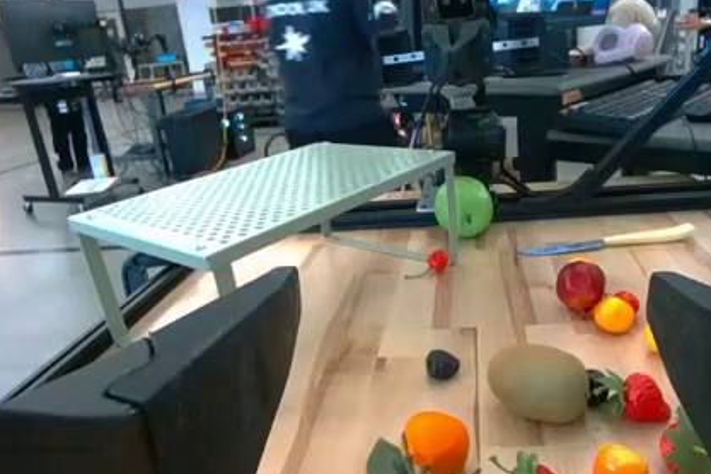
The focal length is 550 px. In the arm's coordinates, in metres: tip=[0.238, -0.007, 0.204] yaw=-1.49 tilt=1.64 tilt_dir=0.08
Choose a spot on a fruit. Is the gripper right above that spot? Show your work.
Fruit: pixel (537, 384)
Spot straight below the gripper: below the picture
Error right in the picture ≈ 0.052 m
Error up in the picture ≈ 0.234 m
Picture right, in the arm's axes = (cos(yaw), sin(yaw)) = (cos(-1.49), sin(-1.49)) = (0.081, -0.997)
Picture up, in the arm's axes = (-sin(yaw), cos(yaw)) = (0.997, 0.081)
Move = error right × picture right + error up × picture up = 0.052 × (0.081, -0.997) + 0.234 × (0.997, 0.081) = (0.238, -0.033) m
Target = tip + move = (0.238, -0.007) + (0.238, -0.033) = (0.476, -0.040) m
Length of the move = √(0.238² + (-0.033)²) = 0.240 m
Lined up (within 0.02 m)? 0.240 ≥ 0.02, so no
